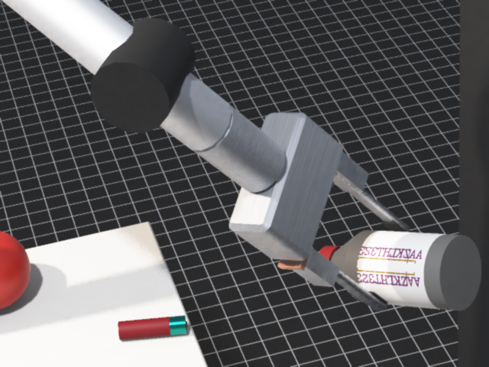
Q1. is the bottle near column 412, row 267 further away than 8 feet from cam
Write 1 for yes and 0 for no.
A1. 0

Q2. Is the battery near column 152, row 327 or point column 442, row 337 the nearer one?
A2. the battery near column 152, row 327

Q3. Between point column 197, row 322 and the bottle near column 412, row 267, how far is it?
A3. 4.5 feet

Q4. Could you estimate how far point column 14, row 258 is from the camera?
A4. 4.9 feet

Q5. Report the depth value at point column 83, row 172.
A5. 9.6 feet

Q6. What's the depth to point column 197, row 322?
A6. 8.3 feet

